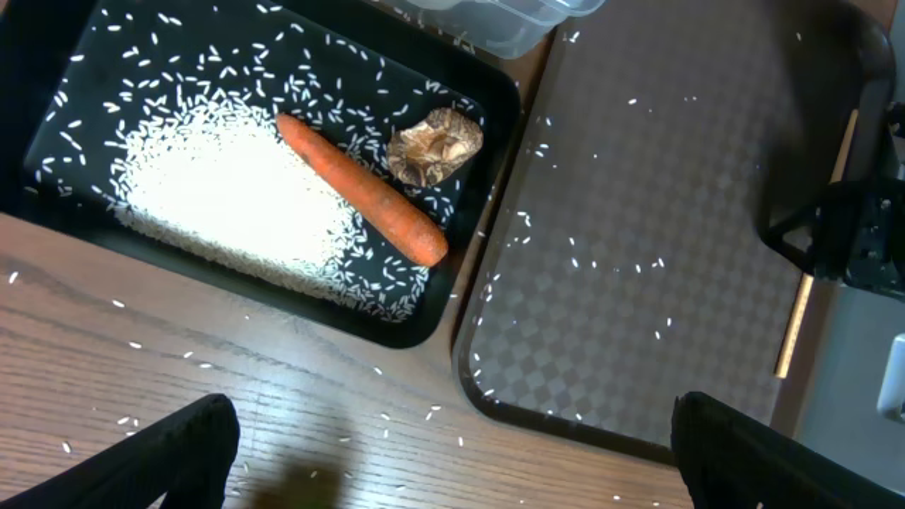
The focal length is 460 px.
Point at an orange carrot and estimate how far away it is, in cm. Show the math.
Location: (400, 221)
Edges: (286, 115), (440, 259)
Size in pixels = sqrt((440 - 286)**2 + (259 - 115)**2) = 211 px
Real size ~ 13.2 cm
Depth = focal length * real size / size in pixels = 460 * 13.2 / 211 = 28.8 cm
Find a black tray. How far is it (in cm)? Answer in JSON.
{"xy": [45, 27], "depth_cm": 25.4}
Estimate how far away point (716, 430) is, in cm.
8.1
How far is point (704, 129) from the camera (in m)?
0.364
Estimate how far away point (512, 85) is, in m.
0.295
